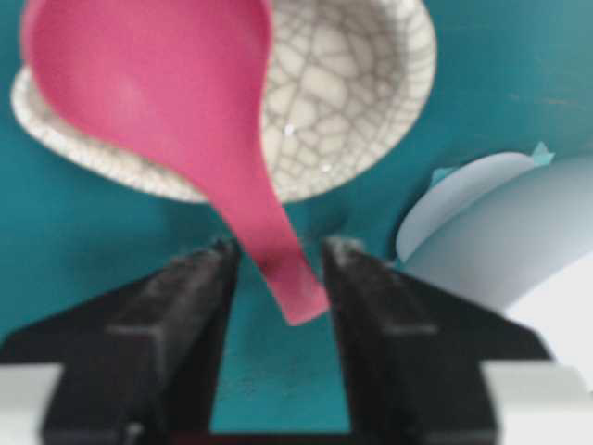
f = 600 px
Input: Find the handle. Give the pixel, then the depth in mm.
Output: (x=283, y=269), 174 millimeters
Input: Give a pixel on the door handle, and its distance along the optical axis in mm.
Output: I'd need a view that shows the door handle, and this one doesn't.
